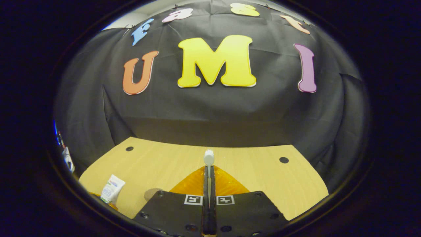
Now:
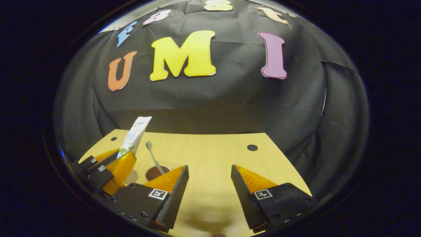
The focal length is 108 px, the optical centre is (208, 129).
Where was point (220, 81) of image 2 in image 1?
[260, 94]
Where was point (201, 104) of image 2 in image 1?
[239, 117]
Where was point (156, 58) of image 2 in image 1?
[185, 61]
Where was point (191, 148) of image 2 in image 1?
[227, 164]
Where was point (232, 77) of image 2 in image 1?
[271, 90]
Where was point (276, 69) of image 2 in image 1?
[309, 83]
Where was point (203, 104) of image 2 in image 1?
[240, 117]
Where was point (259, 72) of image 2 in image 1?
[296, 86]
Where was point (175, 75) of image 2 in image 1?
[210, 82]
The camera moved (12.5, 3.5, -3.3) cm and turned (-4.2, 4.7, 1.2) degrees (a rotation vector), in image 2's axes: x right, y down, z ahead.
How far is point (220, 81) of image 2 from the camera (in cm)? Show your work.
Same point in image 1: (260, 94)
Lens distortion: too large to triangulate
Depth by eye: about 43.3 cm
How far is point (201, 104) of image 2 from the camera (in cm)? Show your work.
Same point in image 1: (239, 117)
Lens distortion: small
With the camera's turn undone = (239, 117) rotated by (4.2, -4.7, -1.2) degrees = (230, 109)
Shift in x = 230 - 201 = 29 px
Pixels from centre = 230 - 208 = 22 px
Depth = (focal length * move right - pixels from centre * move ahead) / shift = (108 * 12.5 - 22 * (-3.3)) / 29 = (1350 - (-72.6)) / 29 = 1422.6 / 29 = 49.1 cm
